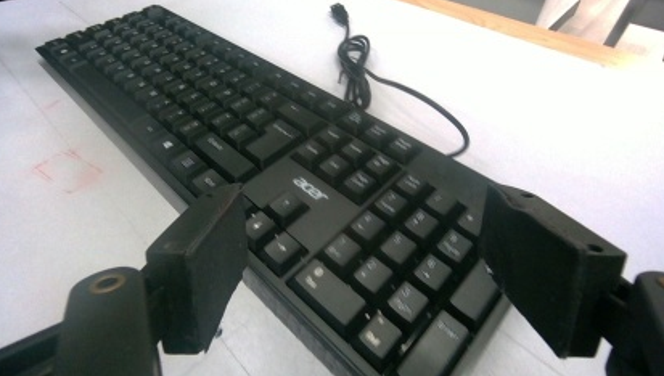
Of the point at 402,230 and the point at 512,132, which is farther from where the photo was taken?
the point at 512,132

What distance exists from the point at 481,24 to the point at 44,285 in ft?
1.49

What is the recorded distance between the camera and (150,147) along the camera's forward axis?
22.1 cm

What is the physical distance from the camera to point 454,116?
0.27 metres

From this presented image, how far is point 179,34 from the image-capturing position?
33.2 centimetres

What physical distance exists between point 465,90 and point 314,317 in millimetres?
237

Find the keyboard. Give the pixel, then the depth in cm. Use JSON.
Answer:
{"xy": [258, 145], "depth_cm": 21.7}

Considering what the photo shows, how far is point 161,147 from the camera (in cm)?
22.0

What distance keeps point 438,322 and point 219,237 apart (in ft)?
0.34

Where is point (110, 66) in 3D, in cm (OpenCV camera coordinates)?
(-18.5, -10.1, 28.9)

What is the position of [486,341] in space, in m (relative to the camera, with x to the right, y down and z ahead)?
(0.063, 0.063, 0.143)

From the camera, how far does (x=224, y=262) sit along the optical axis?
0.276 feet

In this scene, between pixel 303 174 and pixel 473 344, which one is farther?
pixel 303 174

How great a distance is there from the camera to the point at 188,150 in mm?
218

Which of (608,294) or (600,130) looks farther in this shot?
(600,130)

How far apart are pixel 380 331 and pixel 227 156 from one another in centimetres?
13.3

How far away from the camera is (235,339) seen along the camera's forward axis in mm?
159

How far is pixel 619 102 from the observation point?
0.963 feet
